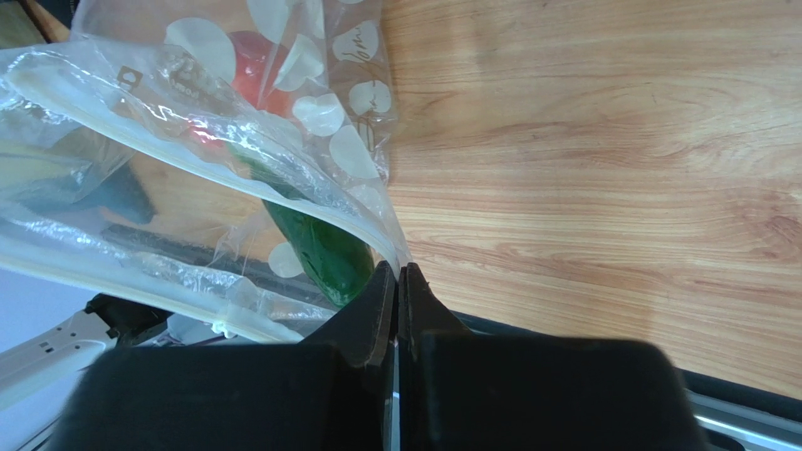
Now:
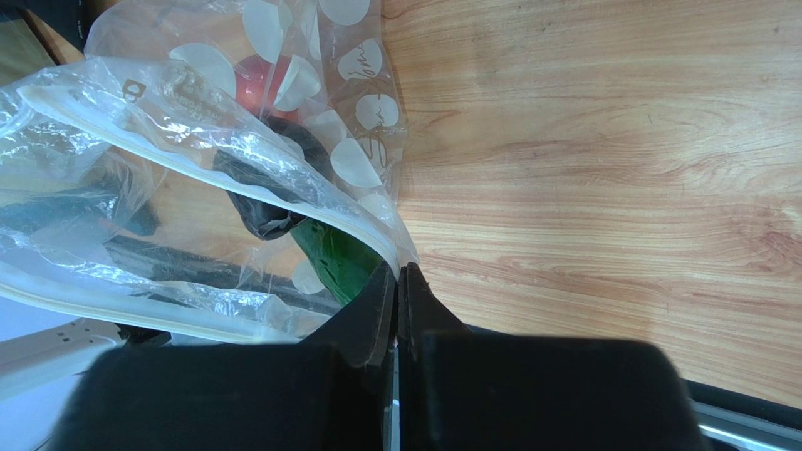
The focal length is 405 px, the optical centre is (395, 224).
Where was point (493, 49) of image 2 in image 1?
[492, 26]
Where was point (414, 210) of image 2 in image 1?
[411, 195]
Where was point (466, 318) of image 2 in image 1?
[462, 307]
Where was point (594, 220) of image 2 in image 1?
[595, 205]
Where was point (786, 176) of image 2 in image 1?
[795, 157]
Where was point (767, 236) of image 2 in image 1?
[772, 221]
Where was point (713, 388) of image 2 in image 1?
[713, 379]
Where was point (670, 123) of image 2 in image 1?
[674, 102]
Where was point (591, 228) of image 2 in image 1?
[591, 214]
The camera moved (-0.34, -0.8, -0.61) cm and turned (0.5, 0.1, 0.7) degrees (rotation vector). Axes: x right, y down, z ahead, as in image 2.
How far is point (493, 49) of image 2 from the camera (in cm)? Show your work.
In image 1: (492, 26)
Lens distortion: small
With the camera's turn undone = (492, 26) rotated by (-0.5, -0.1, -0.7) degrees = (488, 29)
Shift in y = 29 - 49 = -20 px
Pixels from centre = 29 - 224 = -195 px
Depth = (focal length * move down - pixels from centre * move ahead) / shift = (405 * (-0.8) - (-195) * (-0.61)) / (-20) = (-324 - 118.95) / (-20) = -442.95 / (-20) = 22.1 cm
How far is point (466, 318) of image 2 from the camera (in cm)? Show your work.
In image 1: (462, 307)
Lens distortion: small
With the camera's turn undone = (462, 307) rotated by (-0.5, -0.1, -0.7) degrees = (462, 310)
Shift in y = 310 - 318 = -8 px, too small to triangulate
Depth ≈ 35.0 cm
